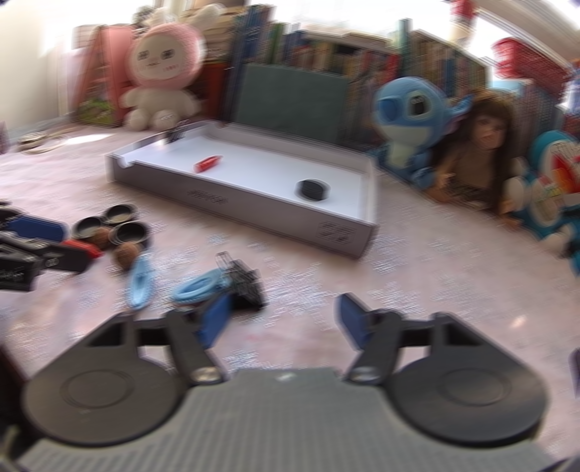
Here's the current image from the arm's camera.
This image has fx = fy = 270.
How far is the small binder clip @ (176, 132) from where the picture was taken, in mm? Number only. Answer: 366
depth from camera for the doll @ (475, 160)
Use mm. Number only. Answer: 387
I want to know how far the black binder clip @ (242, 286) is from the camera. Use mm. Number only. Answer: 165
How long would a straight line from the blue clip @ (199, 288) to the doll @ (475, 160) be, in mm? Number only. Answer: 482
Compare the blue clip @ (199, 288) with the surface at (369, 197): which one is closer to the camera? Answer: blue clip @ (199, 288)
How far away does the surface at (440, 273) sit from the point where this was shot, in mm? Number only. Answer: 237
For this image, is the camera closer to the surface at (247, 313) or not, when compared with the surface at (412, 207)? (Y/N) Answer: Y
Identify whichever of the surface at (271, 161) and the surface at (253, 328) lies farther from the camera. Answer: surface at (271, 161)
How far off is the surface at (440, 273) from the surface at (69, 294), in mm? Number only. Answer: 321
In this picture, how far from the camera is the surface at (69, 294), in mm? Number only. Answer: 142
